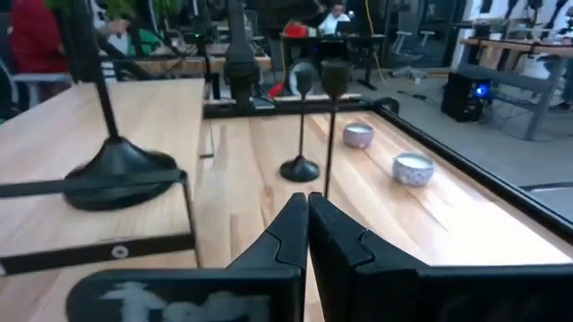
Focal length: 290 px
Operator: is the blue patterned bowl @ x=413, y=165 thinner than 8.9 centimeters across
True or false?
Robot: true
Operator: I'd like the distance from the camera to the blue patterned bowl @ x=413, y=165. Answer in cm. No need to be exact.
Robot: 46 centimeters
